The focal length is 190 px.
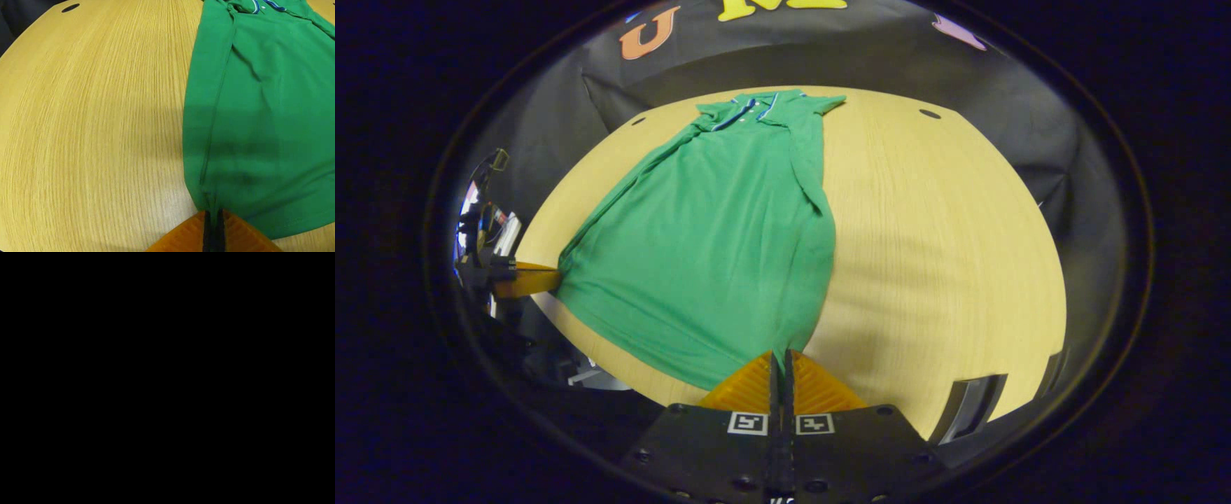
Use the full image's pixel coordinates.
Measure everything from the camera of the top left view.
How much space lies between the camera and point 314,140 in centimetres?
13.2

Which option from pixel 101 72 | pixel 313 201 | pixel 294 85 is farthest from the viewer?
pixel 101 72

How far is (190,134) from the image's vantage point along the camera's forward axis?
0.154 metres

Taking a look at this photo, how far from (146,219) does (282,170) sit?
0.121 meters

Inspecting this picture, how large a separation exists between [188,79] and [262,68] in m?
0.085

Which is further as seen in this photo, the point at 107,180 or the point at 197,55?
the point at 197,55

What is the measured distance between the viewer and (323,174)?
11.7 cm

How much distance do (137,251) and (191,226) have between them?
6.4cm

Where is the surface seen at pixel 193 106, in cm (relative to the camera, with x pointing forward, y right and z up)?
(16.5, 2.4, 2.0)

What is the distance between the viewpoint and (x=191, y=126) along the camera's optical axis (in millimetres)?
157

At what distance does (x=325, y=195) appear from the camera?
10.9 centimetres

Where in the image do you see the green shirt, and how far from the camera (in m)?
(291,112), 0.148 m

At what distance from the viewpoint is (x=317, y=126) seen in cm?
13.8

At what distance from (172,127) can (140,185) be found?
0.207ft

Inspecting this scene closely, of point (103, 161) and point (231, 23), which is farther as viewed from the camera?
point (231, 23)

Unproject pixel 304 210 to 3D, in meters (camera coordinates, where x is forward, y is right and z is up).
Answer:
(0.109, 0.113, -0.084)

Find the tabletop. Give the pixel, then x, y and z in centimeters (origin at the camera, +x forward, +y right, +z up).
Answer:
(74, 124), at (17.7, -10.0, 0.3)

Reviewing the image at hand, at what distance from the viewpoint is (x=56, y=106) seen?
0.194 meters

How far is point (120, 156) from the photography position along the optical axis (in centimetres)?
15.4
